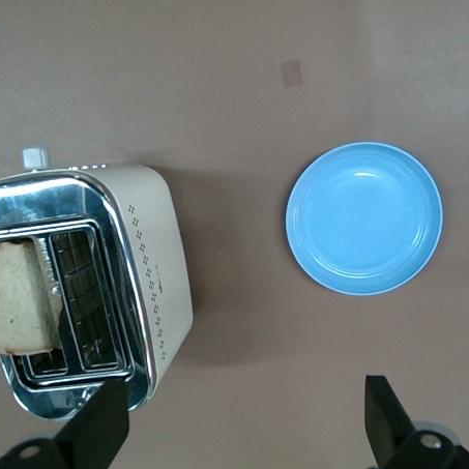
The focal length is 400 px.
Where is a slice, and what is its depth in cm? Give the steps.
Position in the image: (7, 317)
Endpoints: (5, 242), (9, 354)
Span in the image = sqrt((9 - 5)**2 + (354 - 242)**2) = 112 px
Physical span ~ 9.8 cm
Depth = focal length * physical span / span in the image = 400 * 9.8 / 112 = 35.0 cm
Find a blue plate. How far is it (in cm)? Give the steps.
Position in the image: (364, 218)
Endpoints: (286, 218), (442, 218)
Span in the image = 442 - 286 = 156 px
Physical span ~ 20.0 cm
Depth = focal length * physical span / span in the image = 400 * 20.0 / 156 = 51.3 cm
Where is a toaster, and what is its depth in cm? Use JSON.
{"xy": [99, 222], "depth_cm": 35.8}
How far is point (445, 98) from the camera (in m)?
0.500
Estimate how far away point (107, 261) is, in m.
0.367
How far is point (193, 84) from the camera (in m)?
0.505
